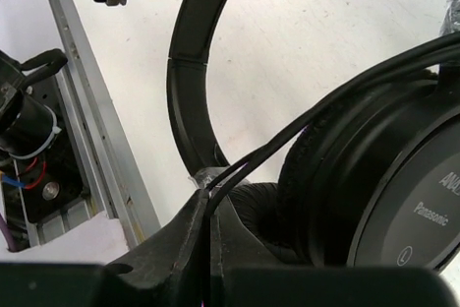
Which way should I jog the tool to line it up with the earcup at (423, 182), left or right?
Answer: right
